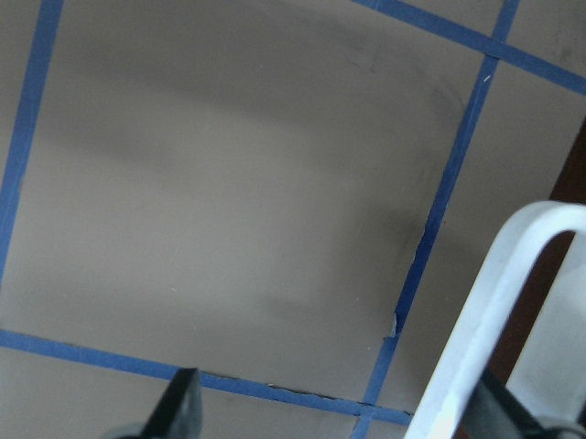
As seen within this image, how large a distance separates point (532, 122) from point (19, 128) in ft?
0.978

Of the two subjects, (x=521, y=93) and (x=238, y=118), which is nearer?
(x=238, y=118)

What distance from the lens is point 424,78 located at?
0.822 ft

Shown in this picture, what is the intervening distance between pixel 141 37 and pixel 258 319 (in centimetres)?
17.4

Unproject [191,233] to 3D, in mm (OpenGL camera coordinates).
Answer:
(-62, -10, -246)

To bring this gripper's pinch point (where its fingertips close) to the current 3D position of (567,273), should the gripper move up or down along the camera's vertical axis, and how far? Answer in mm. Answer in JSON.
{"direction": "up", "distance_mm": 37}

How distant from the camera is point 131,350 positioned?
0.253 metres

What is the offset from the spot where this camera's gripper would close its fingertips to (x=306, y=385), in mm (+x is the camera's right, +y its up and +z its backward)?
(-6, -50, -116)

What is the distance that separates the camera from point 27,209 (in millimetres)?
229

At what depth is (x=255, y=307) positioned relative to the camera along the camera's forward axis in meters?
0.260

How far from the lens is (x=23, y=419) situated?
250 mm

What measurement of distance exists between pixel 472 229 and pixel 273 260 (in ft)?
0.428

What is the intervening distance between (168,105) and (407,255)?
16.9 cm

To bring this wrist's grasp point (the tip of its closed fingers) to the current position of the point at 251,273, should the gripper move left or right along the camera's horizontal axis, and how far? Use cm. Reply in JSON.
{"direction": "left", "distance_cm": 3.9}

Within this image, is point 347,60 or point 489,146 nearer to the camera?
point 347,60

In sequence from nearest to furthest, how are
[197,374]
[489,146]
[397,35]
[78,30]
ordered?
[197,374] < [78,30] < [397,35] < [489,146]

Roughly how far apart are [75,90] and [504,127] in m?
0.250

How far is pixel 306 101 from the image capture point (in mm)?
242

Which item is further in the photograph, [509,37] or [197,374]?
[509,37]

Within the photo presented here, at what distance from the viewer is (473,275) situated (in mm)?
280

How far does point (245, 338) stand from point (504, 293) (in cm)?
17.6

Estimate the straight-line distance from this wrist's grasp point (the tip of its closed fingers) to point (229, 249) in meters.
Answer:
0.113

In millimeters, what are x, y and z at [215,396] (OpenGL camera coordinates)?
(-52, -114, -267)

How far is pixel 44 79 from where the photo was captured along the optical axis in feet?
0.719

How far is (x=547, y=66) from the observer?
0.857 feet

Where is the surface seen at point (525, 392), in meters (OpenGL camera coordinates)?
(0.092, -0.072, -0.171)

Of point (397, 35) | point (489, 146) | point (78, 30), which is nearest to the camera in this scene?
point (78, 30)
